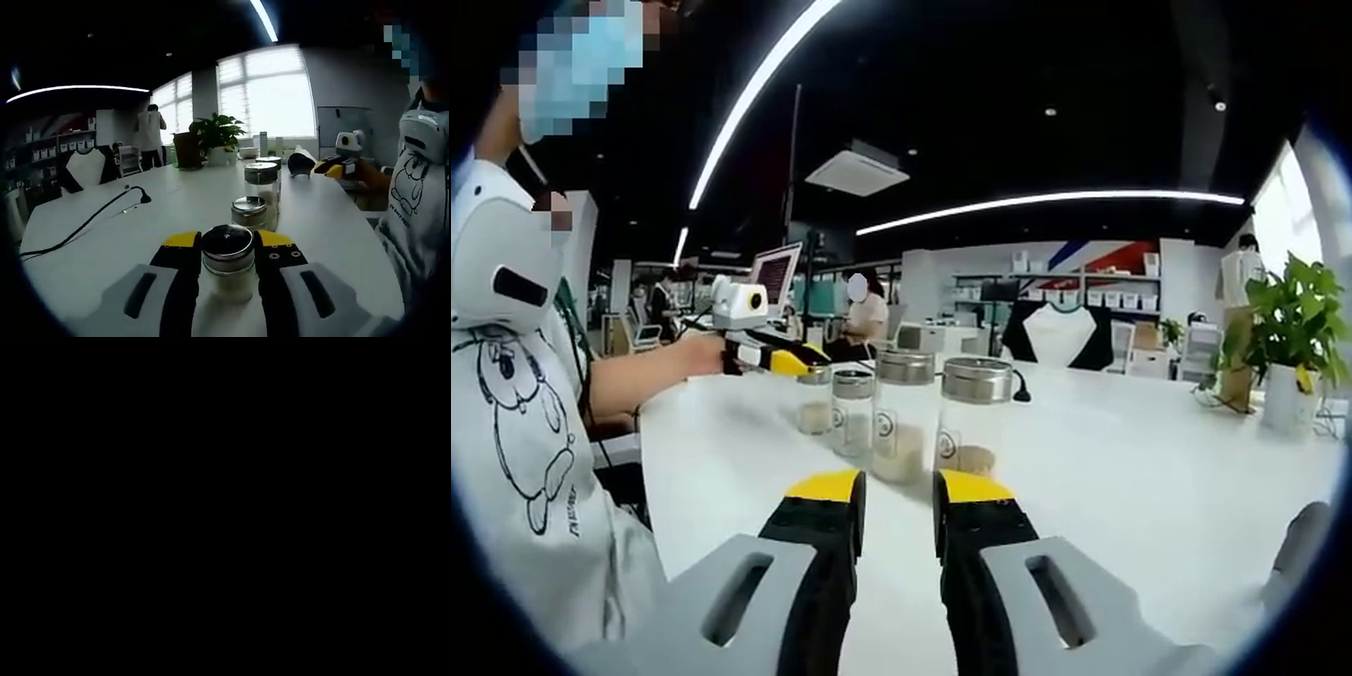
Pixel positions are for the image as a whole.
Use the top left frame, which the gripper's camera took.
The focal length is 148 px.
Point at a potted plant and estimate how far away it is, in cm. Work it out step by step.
Position in the image: (214, 133)
Edge pixels: (199, 148), (240, 126)
Apparent size = sqrt((240 - 199)^2 + (148 - 126)^2) = 47 px
True size ≈ 31.7 cm
Depth = focal length * true size / apparent size = 148 * 31.7 / 47 = 99.8 cm
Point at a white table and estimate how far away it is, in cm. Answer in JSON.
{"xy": [140, 239], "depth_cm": 22.8}
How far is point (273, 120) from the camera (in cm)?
236.6
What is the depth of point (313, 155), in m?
2.120
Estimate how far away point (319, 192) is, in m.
0.393
